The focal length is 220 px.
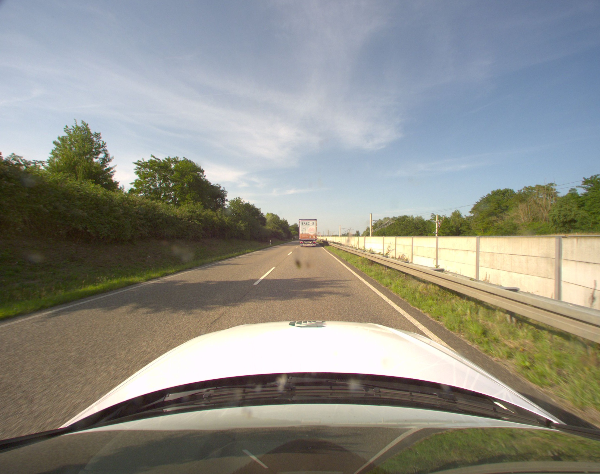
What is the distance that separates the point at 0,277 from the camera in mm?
6803

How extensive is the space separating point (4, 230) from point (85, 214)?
8.22 feet

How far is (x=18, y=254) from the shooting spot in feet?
26.8

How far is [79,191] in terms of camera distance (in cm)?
1380

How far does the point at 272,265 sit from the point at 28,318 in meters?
8.90

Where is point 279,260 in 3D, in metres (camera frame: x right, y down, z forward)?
(-1.62, 1.63, 14.68)

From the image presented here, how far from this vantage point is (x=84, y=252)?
10508mm

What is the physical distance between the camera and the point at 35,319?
14.4ft

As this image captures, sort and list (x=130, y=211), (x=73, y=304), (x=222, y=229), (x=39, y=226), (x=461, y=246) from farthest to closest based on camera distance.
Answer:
(x=222, y=229), (x=461, y=246), (x=130, y=211), (x=39, y=226), (x=73, y=304)

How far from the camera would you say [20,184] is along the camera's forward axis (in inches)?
386

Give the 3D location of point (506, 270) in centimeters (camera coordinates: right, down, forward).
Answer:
(1220, 210, 1355)

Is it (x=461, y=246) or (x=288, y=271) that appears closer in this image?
(x=288, y=271)

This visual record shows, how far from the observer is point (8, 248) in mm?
8257

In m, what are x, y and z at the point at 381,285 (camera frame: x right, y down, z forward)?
(2.44, 1.54, 7.10)

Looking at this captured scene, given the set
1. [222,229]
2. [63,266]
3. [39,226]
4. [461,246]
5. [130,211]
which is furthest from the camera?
[222,229]

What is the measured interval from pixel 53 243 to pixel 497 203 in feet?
344

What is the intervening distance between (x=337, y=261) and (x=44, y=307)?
12.1 m

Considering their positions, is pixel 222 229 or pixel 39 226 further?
pixel 222 229

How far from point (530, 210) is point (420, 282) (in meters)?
69.0

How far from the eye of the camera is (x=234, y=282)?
304 inches

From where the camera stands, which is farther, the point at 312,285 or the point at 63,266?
the point at 63,266

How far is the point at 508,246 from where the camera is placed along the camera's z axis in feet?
44.1

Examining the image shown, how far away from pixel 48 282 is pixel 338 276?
32.7 ft
